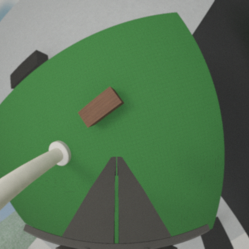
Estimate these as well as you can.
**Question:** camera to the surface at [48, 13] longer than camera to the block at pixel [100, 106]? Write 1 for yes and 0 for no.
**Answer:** 1

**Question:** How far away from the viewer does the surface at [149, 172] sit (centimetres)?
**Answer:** About 35.1 centimetres

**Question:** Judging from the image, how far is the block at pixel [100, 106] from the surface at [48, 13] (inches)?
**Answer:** About 97.3 inches

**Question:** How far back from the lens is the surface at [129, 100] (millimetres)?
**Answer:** About 330 millimetres

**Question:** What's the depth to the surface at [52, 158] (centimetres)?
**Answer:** About 30.5 centimetres

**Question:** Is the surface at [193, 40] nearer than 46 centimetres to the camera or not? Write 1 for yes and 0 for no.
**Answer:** 1

